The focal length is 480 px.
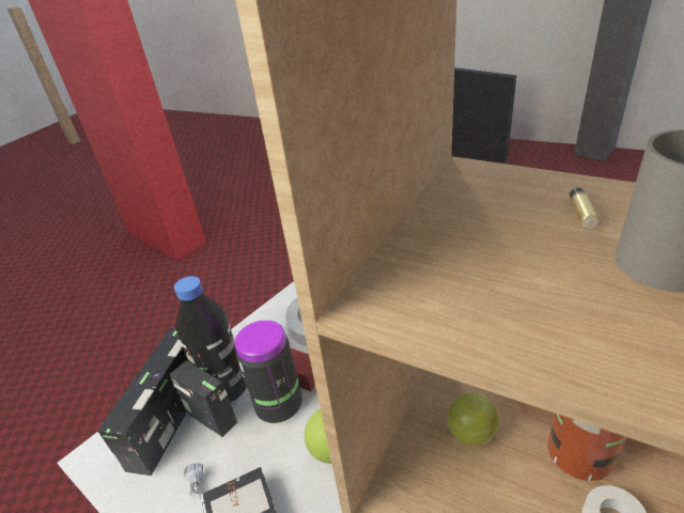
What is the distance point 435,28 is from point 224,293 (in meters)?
1.590

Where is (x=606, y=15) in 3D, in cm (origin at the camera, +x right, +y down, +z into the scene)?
(119.5, -108.9, 211.3)

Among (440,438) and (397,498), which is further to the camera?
(440,438)

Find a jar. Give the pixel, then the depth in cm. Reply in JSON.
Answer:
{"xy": [268, 371], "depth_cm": 57.9}

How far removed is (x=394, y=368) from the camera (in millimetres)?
539

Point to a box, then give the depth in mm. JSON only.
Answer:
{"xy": [204, 398], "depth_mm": 588}

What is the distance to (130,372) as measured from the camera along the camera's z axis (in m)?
1.603

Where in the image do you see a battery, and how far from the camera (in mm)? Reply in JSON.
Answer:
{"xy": [584, 208], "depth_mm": 410}

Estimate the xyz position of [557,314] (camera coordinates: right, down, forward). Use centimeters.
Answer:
(15.1, 4.1, 33.0)

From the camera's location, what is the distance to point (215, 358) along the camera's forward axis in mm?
628

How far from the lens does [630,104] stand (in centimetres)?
241.3

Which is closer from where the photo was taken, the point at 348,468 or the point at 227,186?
the point at 348,468

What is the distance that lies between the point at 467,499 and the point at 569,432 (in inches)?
5.22

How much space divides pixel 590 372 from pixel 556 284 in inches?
3.31

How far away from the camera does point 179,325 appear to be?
0.607 metres

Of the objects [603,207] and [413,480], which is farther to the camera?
[413,480]

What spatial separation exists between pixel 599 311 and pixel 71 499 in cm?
140.5

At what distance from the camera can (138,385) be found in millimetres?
607

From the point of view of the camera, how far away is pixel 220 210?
241.8 centimetres

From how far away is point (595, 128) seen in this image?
238.5 cm
